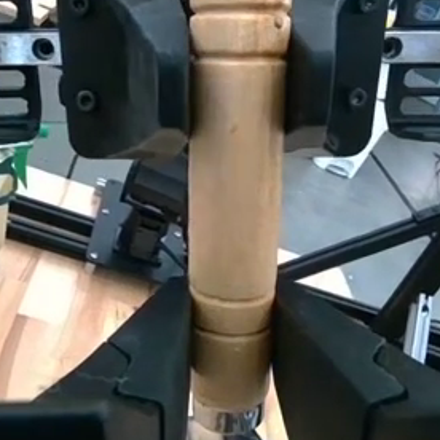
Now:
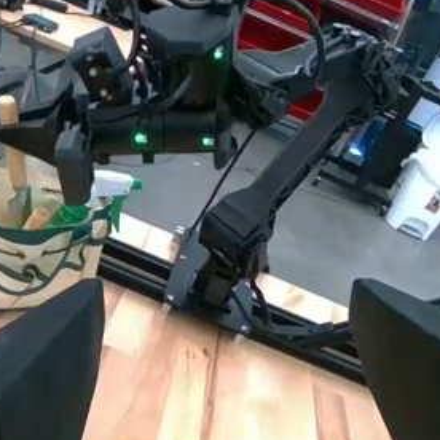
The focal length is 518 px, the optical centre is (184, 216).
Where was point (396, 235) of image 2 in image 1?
[323, 175]
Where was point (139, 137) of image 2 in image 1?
moved
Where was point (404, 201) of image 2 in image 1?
hidden
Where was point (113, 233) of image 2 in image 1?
[21, 189]
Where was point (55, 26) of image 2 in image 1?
out of view
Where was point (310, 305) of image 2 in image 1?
hidden
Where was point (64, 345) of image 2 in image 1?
on the gripper
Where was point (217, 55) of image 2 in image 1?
moved
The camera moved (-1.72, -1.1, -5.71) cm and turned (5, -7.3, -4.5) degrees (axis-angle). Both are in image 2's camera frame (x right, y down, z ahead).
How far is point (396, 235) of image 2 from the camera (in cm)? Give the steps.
Same point in image 1: (323, 175)
Lens distortion: small
With the camera's turn undone = (323, 175) rotated by (-5, 7.3, 4.5) degrees = (397, 234)
Disparity in x = 397 - 396 = 1 px, too small to triangulate
Estimated depth: about 368.9 cm
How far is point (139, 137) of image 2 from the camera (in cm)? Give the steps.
Same point in image 1: it moved, so can't triangulate
Estimated depth: about 45.6 cm
